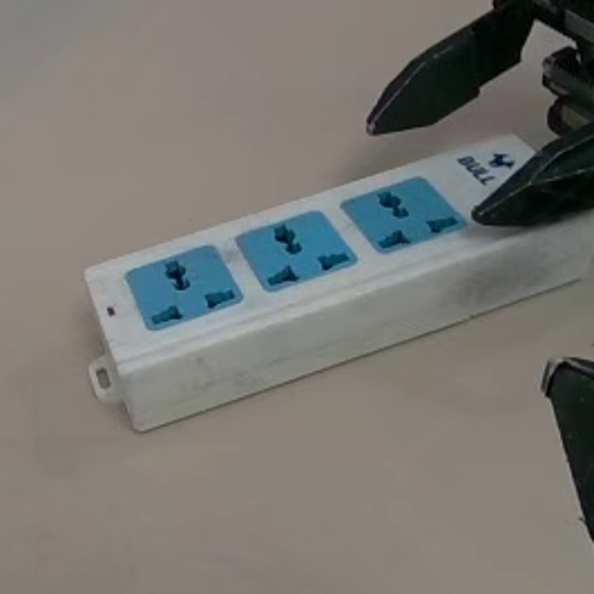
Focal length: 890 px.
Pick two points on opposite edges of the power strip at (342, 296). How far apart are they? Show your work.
Physical size ≈ 5.8 cm
Opposite edges: (309, 196), (361, 353)
Apparent size = sqrt((361 - 309)^2 + (353 - 196)^2) = 165 px
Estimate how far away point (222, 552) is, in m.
0.253
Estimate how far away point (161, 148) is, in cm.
39.5
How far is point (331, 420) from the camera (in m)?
0.280
